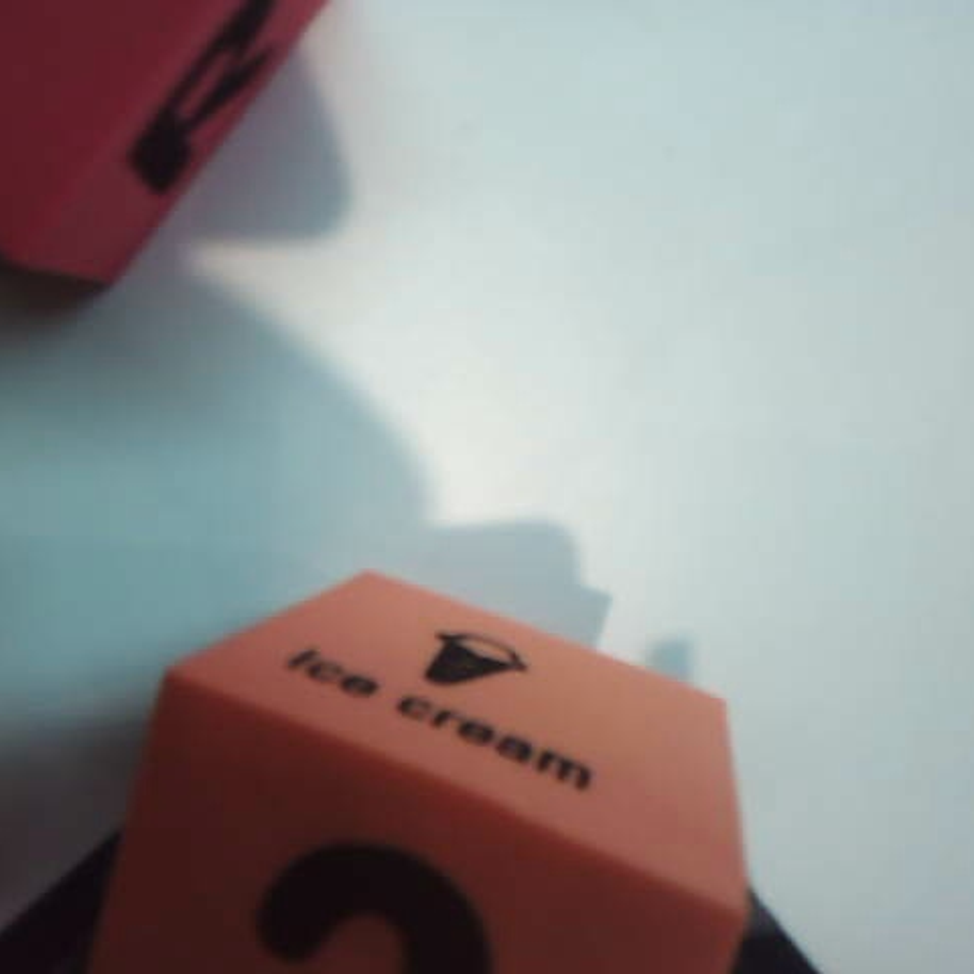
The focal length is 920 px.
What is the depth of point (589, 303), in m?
0.135
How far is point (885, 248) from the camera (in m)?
0.145
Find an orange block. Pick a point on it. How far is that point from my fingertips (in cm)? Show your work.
Where the fingertips would meet: at (410, 858), depth: about 9.5 cm
Orange block: at (394, 782), depth: about 7.6 cm
Ahead = object depth - fingertip depth = 7.6 - 9.5 = -1.9 cm
Right of the fingertips: about 0.1 cm
Down from the fingertips: about -1.4 cm
Total distance = sqrt(ahead^2 + right^2 + down^2) = sqrt((-1.9)^2 + 0.1^2 + (-1.4)^2) = 2.4 cm
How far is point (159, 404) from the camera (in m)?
0.123
